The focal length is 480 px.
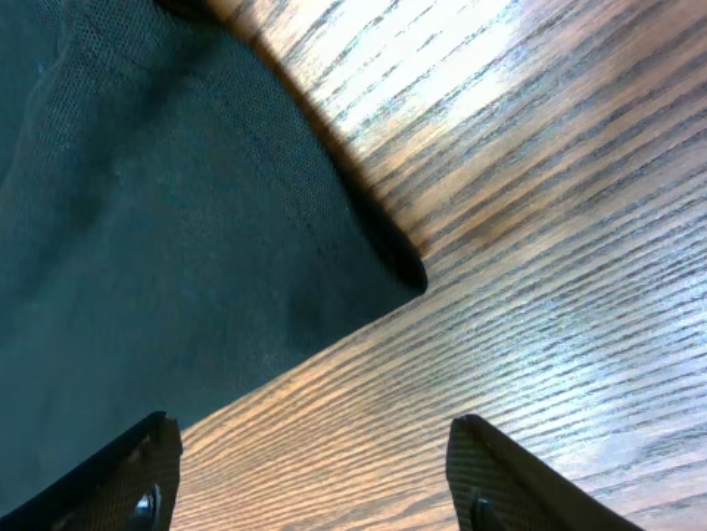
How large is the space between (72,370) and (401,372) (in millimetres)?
148

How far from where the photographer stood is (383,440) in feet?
0.532

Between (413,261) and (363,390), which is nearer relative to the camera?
(413,261)

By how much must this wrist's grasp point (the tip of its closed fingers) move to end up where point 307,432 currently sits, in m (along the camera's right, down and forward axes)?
(-0.009, 0.026, 0.079)

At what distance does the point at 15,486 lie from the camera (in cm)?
27.5

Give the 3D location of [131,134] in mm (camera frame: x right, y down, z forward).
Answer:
(-66, -39, 137)

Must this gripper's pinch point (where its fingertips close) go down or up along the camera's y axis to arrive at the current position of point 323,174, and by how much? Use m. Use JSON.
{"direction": "up", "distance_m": 0.058}

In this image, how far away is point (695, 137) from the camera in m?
0.098

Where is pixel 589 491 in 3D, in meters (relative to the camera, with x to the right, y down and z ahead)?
(0.068, 0.066, 0.144)

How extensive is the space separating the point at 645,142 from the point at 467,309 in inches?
2.16

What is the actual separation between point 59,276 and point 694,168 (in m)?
0.197

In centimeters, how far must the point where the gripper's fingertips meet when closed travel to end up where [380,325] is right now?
5.3

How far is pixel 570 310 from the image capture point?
121 millimetres

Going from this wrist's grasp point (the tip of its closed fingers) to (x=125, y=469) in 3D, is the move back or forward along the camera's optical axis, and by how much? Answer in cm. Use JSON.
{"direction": "back", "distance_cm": 2.6}

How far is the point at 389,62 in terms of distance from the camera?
108 millimetres

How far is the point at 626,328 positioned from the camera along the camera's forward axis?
0.389ft

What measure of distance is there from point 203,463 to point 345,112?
165 millimetres

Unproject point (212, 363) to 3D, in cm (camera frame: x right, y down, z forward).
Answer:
(-5.1, 3.5, 16.9)

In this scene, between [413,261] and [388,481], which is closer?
[413,261]

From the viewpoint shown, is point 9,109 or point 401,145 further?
point 9,109

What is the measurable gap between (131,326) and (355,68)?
0.125m

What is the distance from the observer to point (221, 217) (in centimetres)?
14.1

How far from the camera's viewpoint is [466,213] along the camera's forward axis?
11.9cm

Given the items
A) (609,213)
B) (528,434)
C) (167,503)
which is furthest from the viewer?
(528,434)

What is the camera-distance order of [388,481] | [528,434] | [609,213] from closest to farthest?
[609,213], [528,434], [388,481]

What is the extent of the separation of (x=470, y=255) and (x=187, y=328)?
100 millimetres

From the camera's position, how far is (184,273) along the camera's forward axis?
0.154 metres
